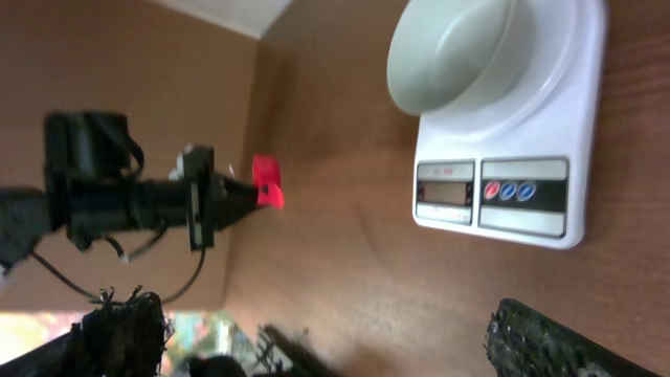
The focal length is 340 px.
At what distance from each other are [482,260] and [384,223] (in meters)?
0.136

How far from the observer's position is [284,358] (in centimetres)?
52.7

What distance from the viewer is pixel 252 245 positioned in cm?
81.1

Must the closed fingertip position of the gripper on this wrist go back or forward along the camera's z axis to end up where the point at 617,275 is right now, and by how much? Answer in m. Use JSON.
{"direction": "forward", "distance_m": 0.117}

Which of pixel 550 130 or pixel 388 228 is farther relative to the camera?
pixel 388 228

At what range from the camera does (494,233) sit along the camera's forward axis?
0.271 metres

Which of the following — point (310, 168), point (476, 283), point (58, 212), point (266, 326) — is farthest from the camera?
point (266, 326)

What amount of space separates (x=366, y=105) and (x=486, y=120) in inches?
9.28

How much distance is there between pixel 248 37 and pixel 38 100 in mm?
555

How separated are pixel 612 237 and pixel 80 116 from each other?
456 millimetres

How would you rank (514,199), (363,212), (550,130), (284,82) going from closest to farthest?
1. (550,130)
2. (514,199)
3. (363,212)
4. (284,82)

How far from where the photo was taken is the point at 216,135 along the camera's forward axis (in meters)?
0.965

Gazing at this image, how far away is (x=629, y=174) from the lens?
213mm

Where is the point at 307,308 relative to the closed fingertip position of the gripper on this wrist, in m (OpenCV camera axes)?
(-0.039, 0.158, 0.449)

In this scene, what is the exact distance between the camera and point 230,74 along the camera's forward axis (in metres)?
0.994

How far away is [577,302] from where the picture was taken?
22.8cm

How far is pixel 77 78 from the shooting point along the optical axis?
0.813 m

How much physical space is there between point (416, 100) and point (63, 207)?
348mm

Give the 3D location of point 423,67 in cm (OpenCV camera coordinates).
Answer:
(8.5, -11.1, 31.3)

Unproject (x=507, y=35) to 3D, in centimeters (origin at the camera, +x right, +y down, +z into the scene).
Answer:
(11.0, -9.6, 21.1)

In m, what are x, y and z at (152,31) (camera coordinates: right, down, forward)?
(-0.479, -0.415, 0.897)

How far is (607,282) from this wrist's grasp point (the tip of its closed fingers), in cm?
21.6

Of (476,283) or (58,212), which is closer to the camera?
(476,283)

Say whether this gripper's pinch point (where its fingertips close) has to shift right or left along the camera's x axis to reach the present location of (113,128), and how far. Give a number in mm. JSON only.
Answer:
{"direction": "left", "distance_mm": 223}

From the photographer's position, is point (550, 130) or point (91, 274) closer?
point (550, 130)

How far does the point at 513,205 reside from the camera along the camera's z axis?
0.845 ft

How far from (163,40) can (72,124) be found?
69.9 centimetres
